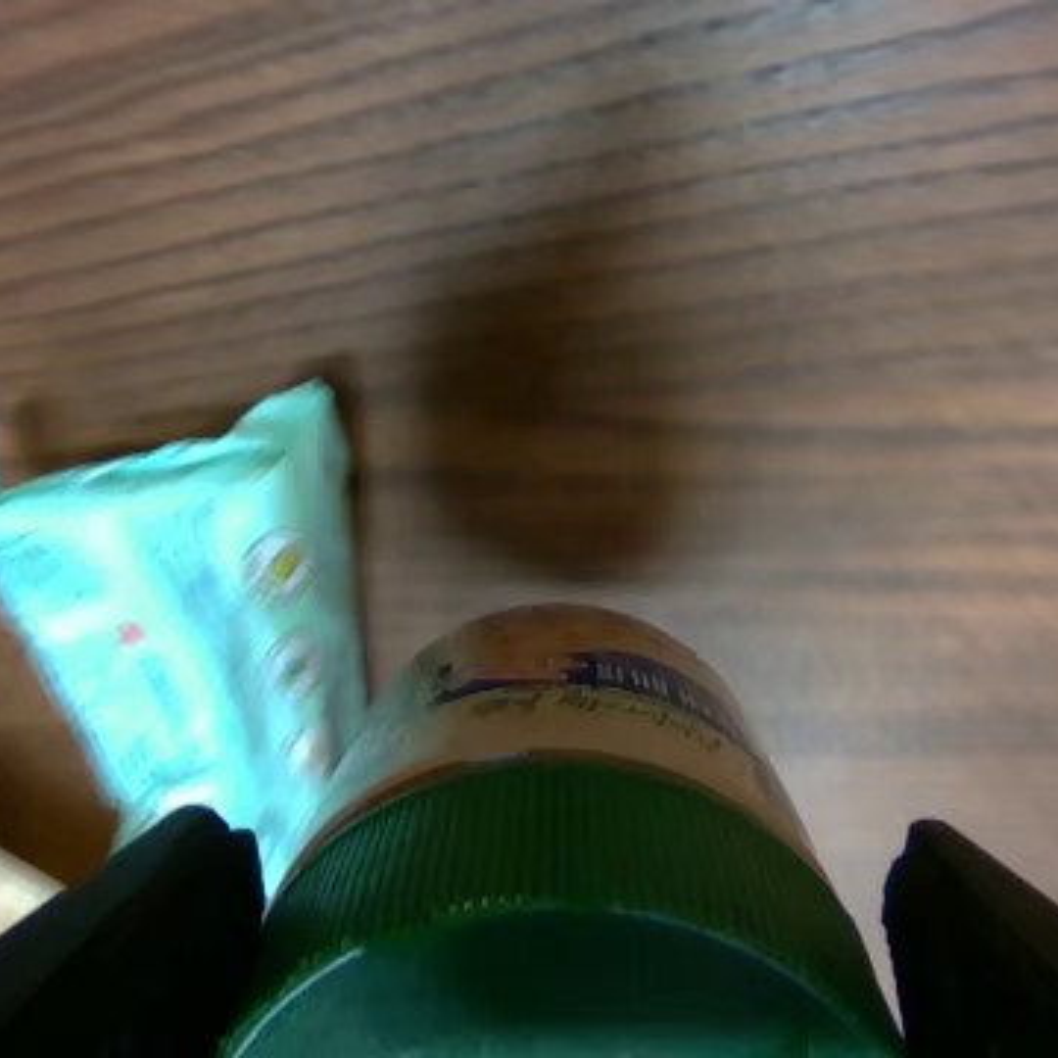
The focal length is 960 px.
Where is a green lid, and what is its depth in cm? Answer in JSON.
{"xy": [551, 909], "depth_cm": 7.4}
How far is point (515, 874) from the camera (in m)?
0.077
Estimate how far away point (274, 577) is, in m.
0.170
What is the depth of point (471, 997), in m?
0.076
